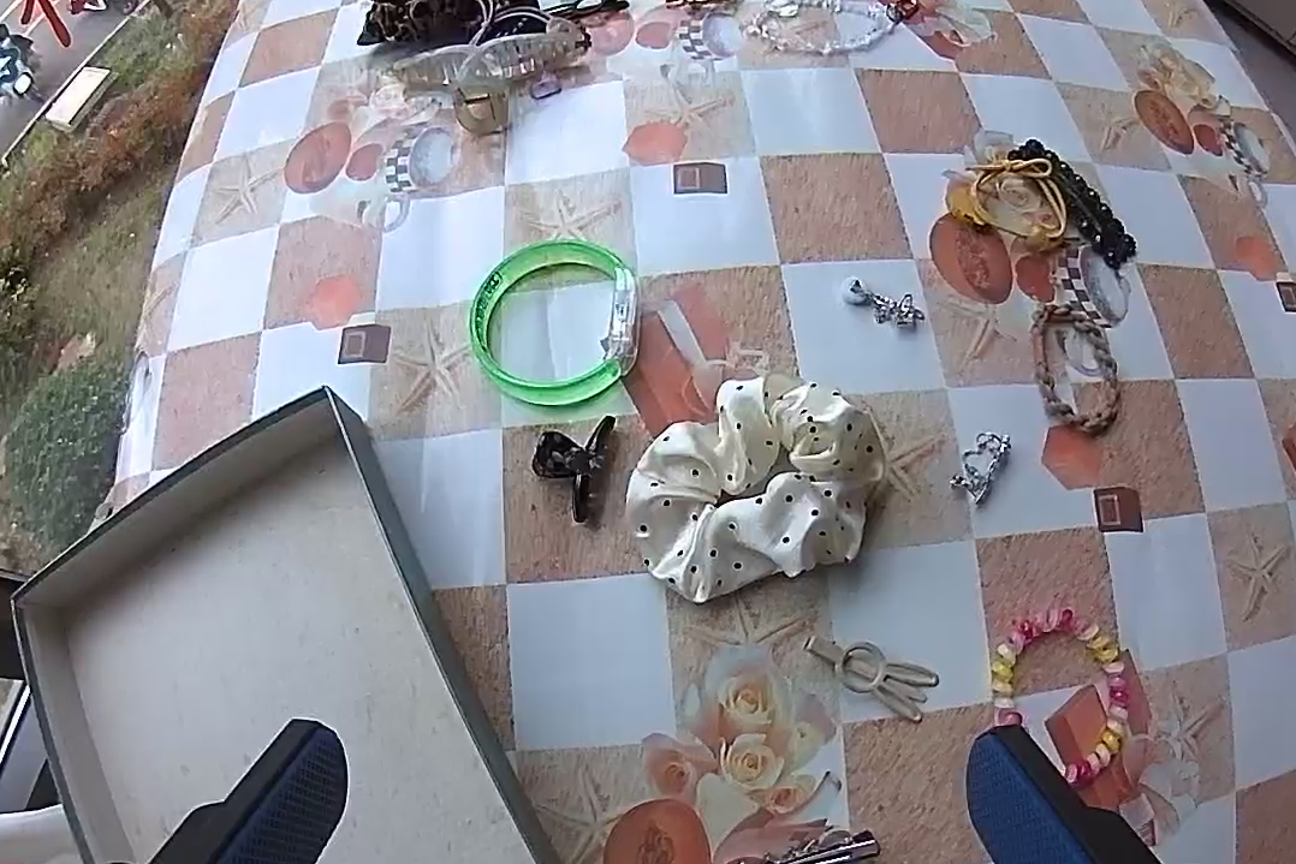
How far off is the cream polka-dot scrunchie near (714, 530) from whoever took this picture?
It's about 11 inches away.

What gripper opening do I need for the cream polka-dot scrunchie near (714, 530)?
About 4 inches, judging by the image.

